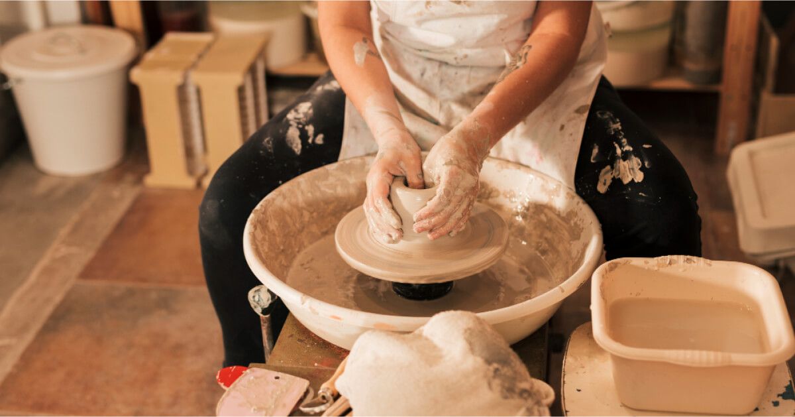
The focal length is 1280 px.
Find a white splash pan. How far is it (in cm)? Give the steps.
Location: (497, 191)
Endpoints: (243, 245), (599, 238)
Span in the image = √((599 − 243)² + (245 − 238)²) = 356 px
True span ≈ 54.9 cm
Distance from the camera = focal length × true span / span in the image = 1280 × 54.9 / 356 = 197.4 cm
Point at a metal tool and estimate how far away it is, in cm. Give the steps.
Location: (264, 313)
Endpoints: (260, 285), (266, 362)
Span in the image = √((266 − 260)² + (362 − 285)²) = 77 px
True span ≈ 11.0 cm
Distance from the camera = focal length × true span / span in the image = 1280 × 11.0 / 77 = 182.9 cm
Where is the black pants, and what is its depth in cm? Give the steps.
Location: (278, 162)
Endpoints: (199, 221), (684, 174)
Span in the image = √((684 − 199)² + (221 − 174)²) = 487 px
True span ≈ 77.2 cm
Distance from the camera = focal length × true span / span in the image = 1280 × 77.2 / 487 = 202.9 cm
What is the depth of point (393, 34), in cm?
215.4
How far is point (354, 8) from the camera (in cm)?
216.3
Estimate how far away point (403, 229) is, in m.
1.80
